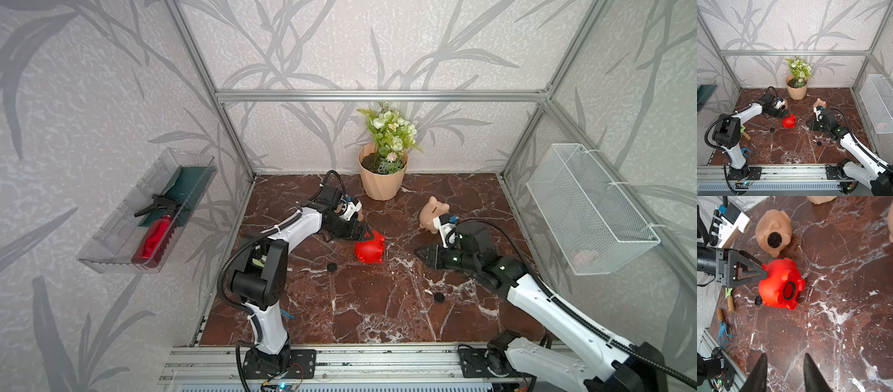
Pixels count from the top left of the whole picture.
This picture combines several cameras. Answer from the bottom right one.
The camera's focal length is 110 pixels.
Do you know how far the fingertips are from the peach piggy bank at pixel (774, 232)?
312 mm
